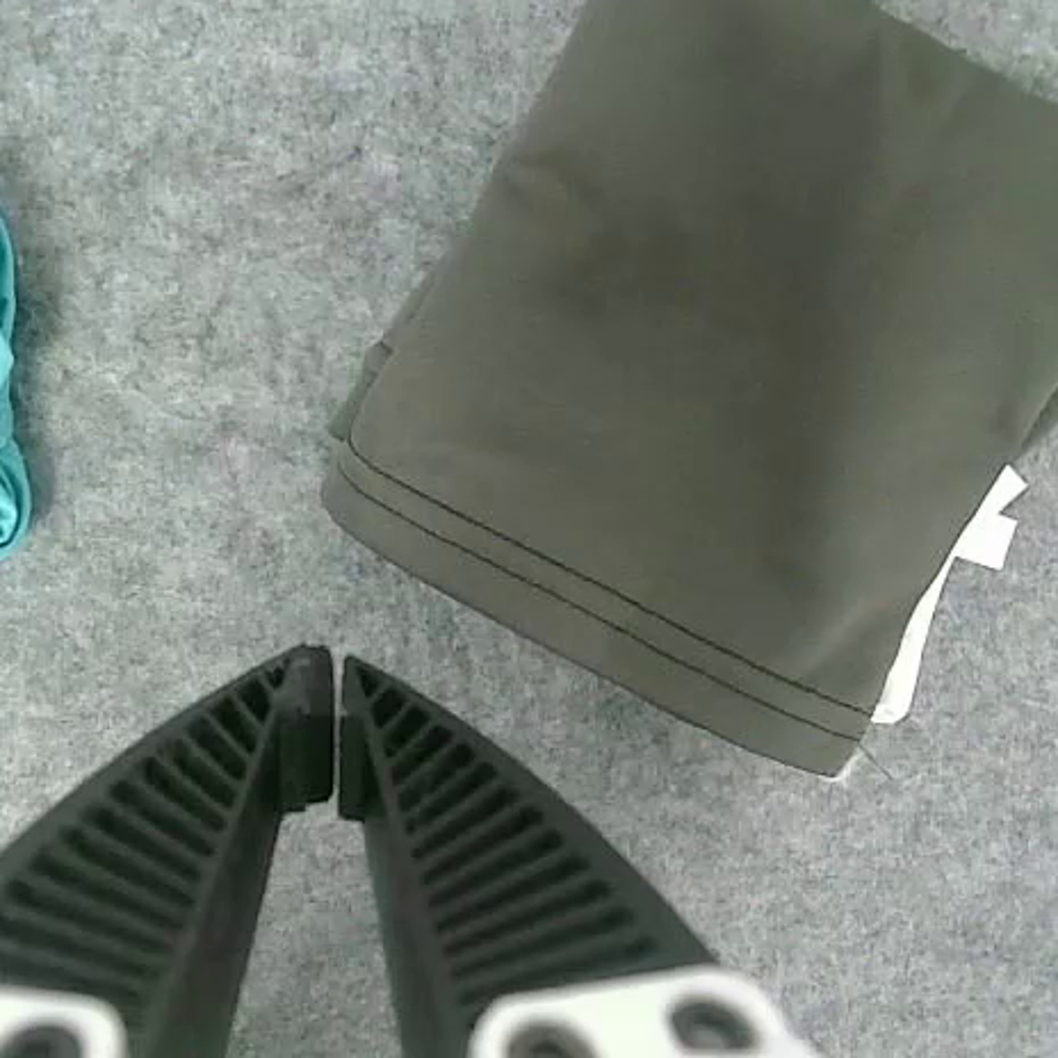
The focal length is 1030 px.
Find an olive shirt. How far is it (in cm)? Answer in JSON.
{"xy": [749, 352], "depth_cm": 24.0}
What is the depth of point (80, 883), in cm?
8.9
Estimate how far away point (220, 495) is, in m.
0.277
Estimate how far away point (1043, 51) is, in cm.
28.0
